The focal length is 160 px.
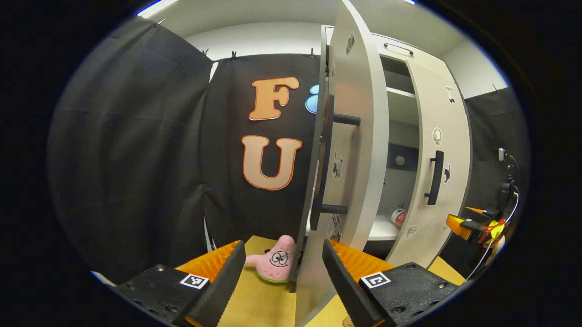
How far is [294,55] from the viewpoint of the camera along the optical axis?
84.1cm

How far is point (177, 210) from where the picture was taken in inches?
25.00

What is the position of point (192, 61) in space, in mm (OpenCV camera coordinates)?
(-601, -727, 661)

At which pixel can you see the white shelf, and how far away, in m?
(380,229), 0.405 m

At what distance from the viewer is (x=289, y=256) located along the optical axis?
48.6 cm

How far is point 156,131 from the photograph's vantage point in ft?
1.727

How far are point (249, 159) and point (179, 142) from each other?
39.9 centimetres

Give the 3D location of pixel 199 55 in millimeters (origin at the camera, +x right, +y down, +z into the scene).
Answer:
(-598, -827, 713)

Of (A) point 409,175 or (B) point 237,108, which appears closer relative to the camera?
(A) point 409,175

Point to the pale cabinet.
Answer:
[397, 49]

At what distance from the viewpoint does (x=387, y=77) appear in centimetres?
47.3

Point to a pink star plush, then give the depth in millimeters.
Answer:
(276, 262), 479 millimeters

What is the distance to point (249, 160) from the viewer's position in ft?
2.824

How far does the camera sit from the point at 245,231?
88.5 centimetres

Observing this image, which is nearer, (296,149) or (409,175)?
(409,175)

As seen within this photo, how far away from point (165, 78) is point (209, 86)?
0.353 metres

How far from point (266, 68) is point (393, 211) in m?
1.097

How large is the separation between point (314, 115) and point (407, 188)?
2.072 feet

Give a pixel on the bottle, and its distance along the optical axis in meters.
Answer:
(398,217), 0.415 meters

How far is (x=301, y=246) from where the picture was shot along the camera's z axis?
0.357 m
